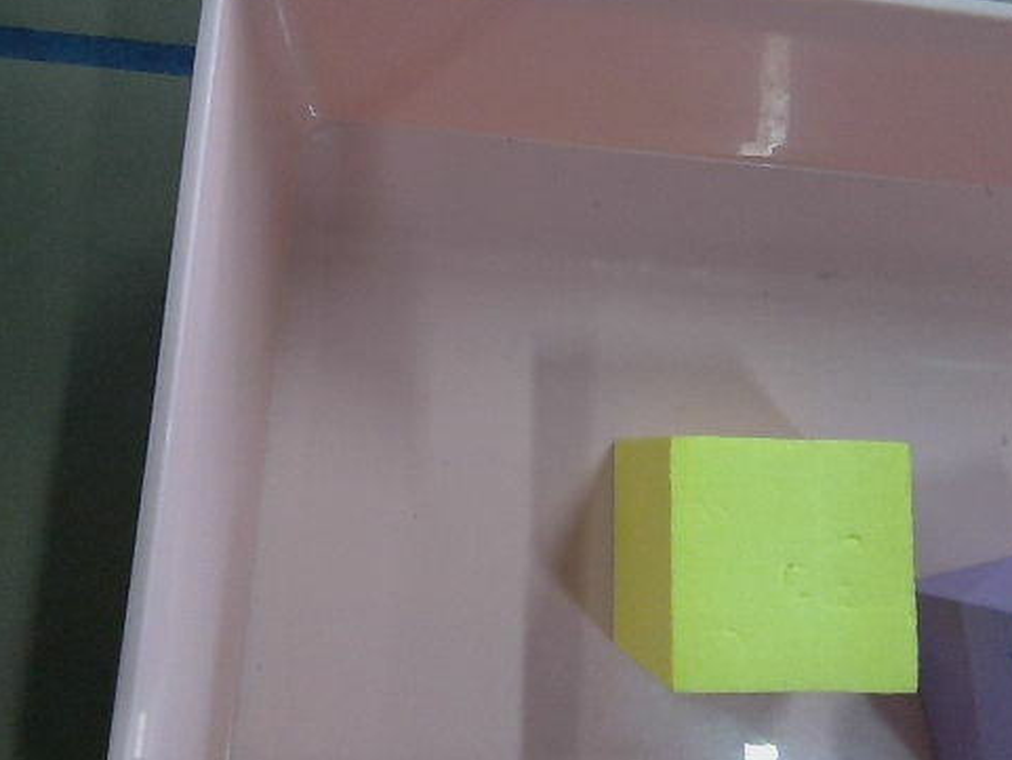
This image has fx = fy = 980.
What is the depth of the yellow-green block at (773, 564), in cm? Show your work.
Actual span ≈ 8.1 cm
Endpoints: (615, 564), (912, 564)
Span in pixels = 912 - 615 = 297 px
Distance = focal length × actual span / span in pixels = 980 × 8.1 / 297 = 26.7 cm
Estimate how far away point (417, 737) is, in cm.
28.2
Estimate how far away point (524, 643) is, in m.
0.29
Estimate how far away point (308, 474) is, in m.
0.29
